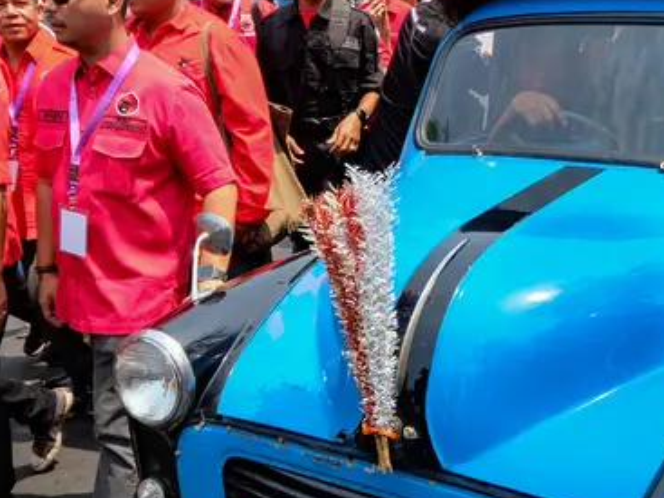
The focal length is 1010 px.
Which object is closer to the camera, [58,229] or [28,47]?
[58,229]

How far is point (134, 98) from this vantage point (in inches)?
129

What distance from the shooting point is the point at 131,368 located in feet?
8.98

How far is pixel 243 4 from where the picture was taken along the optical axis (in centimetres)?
744

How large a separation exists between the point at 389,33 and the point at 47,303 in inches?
215

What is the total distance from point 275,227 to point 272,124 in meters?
0.56

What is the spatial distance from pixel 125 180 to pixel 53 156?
0.38 m

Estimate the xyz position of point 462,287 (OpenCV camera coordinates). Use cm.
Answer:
(32, 9, 249)

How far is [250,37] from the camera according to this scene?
21.5 feet

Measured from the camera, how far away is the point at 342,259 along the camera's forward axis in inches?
90.7

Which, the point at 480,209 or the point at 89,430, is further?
the point at 89,430

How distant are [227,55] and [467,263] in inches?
83.9

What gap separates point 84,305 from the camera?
3.42m

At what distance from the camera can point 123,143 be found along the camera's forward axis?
3.27 metres

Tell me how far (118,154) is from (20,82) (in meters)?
2.31

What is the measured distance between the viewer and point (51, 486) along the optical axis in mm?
4507

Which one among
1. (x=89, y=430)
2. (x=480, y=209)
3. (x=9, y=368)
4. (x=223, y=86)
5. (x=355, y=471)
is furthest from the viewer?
(x=9, y=368)

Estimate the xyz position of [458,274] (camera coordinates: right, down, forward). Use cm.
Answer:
(32, 6, 253)

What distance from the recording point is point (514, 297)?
2462 mm

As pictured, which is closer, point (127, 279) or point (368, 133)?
point (127, 279)

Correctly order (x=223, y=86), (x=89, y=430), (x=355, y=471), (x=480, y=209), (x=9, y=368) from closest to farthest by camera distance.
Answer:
(x=355, y=471), (x=480, y=209), (x=223, y=86), (x=89, y=430), (x=9, y=368)

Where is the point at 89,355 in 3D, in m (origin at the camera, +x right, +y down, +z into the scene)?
(-0.98, 0.43, 4.10)

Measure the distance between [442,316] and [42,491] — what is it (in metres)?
2.72
